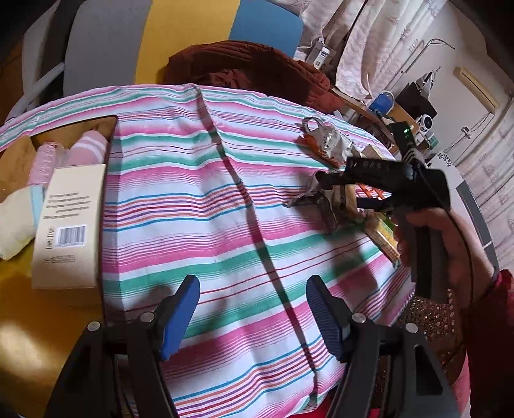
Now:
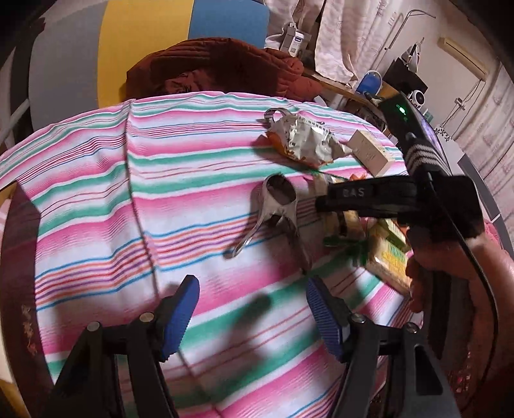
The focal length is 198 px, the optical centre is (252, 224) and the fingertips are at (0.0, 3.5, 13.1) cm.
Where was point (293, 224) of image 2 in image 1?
[328, 202]
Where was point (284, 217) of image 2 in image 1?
[323, 196]
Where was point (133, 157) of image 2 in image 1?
[217, 129]
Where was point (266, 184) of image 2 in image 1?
[315, 174]
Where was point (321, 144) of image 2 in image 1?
[346, 149]
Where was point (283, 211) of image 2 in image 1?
[323, 192]
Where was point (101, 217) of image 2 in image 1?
[190, 166]
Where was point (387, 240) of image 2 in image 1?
[382, 221]
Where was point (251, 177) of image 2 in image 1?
[298, 164]
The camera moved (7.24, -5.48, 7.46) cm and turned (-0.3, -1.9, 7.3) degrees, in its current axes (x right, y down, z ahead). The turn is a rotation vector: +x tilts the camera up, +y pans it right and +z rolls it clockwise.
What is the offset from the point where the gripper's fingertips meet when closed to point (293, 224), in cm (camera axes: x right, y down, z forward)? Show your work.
Same point in image 1: (328, 202)
Lens distortion: too large to triangulate
Estimated depth ~ 18.2 cm
Right of the camera = (x - centre x) * depth / focal length = (293 - 252) * 18.2 / 198 = 3.8 cm
Down from the camera = (y - centre y) * depth / focal length = (224 - 224) * 18.2 / 198 = 0.0 cm
Offset = (right, down, depth) - fingertips = (3.8, 0.0, 18.2) - (0.0, 3.5, 13.1) = (3.8, -3.5, 5.1) cm
Between the fingers? no
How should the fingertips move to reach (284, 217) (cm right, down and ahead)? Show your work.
Same point in image 1: (323, 196)
Lens distortion: too large to triangulate
Estimated depth ~ 18.3 cm
Right of the camera = (x - centre x) * depth / focal length = (284 - 252) * 18.3 / 198 = 3.0 cm
Down from the camera = (y - centre y) * depth / focal length = (217 - 224) * 18.3 / 198 = -0.6 cm
Offset = (right, down, depth) - fingertips = (3.0, -0.6, 18.3) - (0.0, 3.5, 13.1) = (3.0, -4.1, 5.2) cm
Between the fingers? no
